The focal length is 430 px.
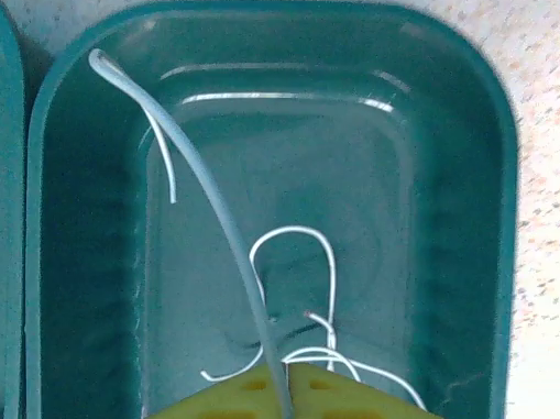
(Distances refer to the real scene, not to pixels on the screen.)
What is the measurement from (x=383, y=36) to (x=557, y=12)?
0.112m

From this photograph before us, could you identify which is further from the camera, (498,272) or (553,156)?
(553,156)

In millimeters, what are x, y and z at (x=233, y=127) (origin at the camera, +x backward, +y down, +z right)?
(-205, -39, -22)

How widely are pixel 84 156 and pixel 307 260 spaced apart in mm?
106

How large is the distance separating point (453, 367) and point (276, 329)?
8.0 centimetres

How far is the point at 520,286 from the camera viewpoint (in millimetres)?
204

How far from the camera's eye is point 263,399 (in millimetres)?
72

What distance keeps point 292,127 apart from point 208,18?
69mm

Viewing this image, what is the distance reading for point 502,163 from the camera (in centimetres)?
13.9

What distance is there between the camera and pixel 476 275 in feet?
0.503

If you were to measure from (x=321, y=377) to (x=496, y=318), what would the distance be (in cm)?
8.7

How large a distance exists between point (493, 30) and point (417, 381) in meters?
0.169

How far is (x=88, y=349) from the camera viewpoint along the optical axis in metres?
0.177

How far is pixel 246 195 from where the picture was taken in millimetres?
205

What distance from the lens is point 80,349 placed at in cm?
17.2

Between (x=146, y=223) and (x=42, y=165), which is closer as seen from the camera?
(x=42, y=165)

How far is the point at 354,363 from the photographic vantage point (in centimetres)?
20.2

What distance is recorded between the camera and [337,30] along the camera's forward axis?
15.0cm

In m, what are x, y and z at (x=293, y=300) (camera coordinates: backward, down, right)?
(-0.204, 0.044, 0.006)

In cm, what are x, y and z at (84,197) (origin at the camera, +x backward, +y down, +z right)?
(-17.2, -0.5, -7.8)

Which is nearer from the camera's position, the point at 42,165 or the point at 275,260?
the point at 42,165
